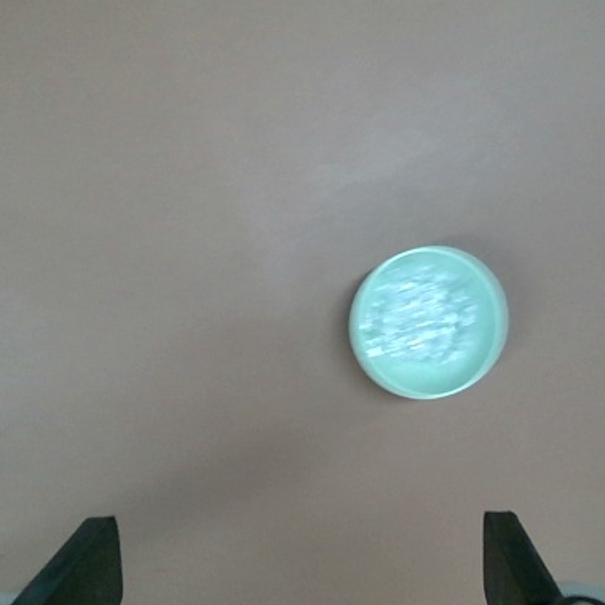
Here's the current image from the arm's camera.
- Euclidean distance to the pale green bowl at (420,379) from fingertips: 41.9 centimetres
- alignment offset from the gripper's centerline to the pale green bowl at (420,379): right: 8.6 centimetres, down: 6.0 centimetres
